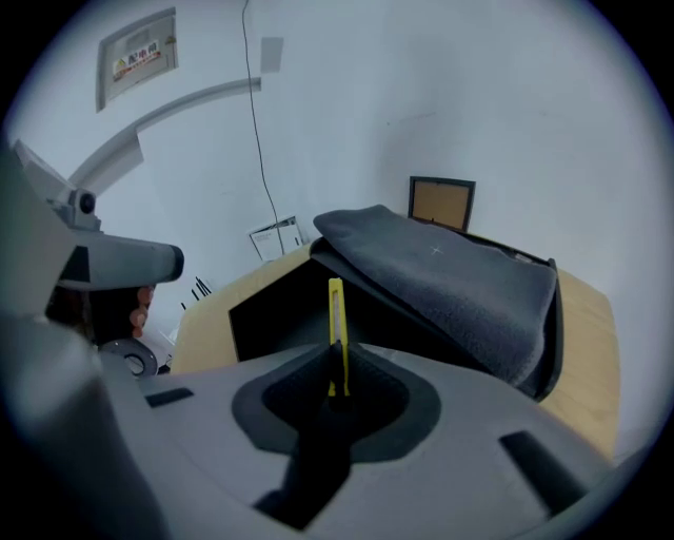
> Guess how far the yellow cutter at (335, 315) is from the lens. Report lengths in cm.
12.5 cm
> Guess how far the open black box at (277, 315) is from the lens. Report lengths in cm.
19.5 cm
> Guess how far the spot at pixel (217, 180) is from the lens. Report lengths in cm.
61.8 cm
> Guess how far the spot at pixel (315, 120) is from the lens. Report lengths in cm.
48.1 cm
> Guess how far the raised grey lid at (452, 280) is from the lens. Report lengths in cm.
9.2 cm
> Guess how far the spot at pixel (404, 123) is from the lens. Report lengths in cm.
26.4 cm
